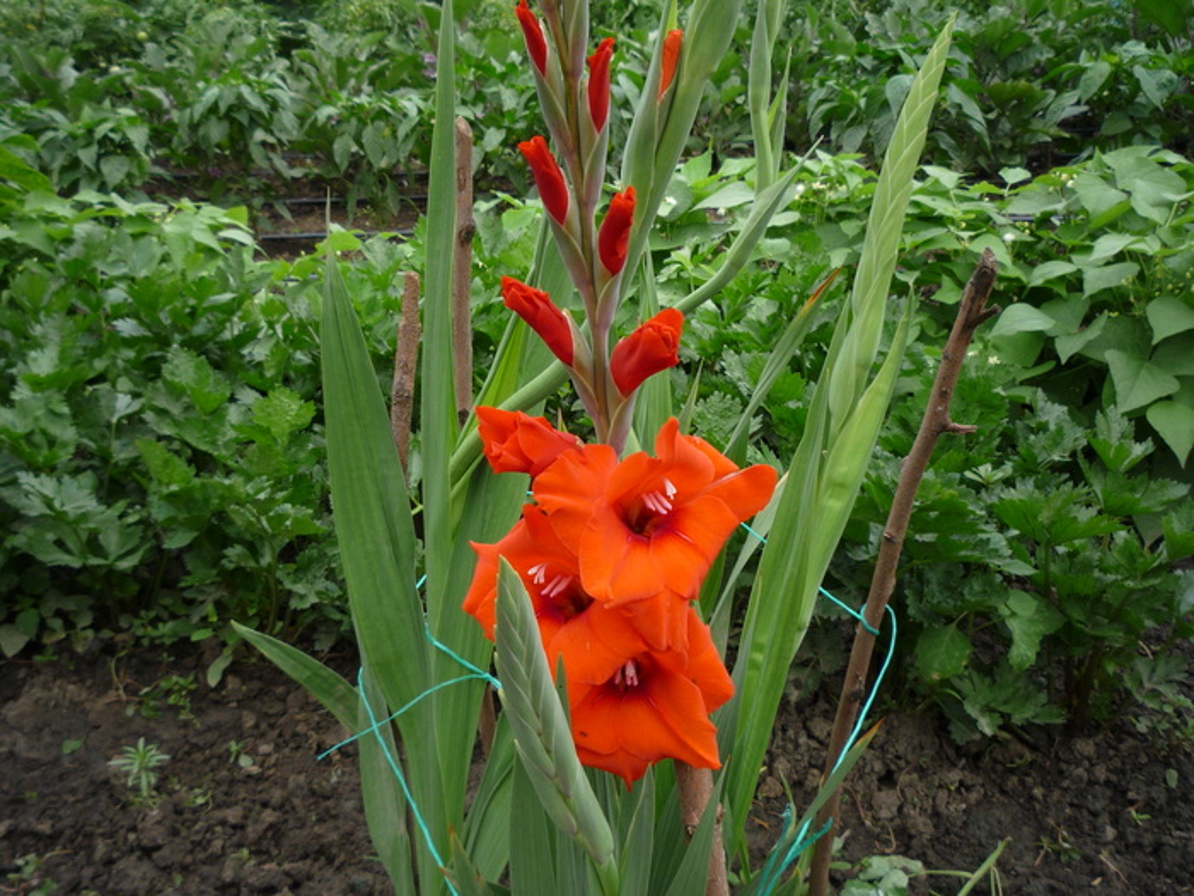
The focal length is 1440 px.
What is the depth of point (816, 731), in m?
1.50
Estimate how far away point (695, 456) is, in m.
0.66
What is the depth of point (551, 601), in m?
0.69
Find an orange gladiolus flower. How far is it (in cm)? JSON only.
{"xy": [652, 516], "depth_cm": 68.3}
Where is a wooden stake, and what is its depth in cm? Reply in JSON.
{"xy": [463, 272], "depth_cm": 94.9}
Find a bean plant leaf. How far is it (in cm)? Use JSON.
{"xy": [1138, 381], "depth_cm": 168.1}
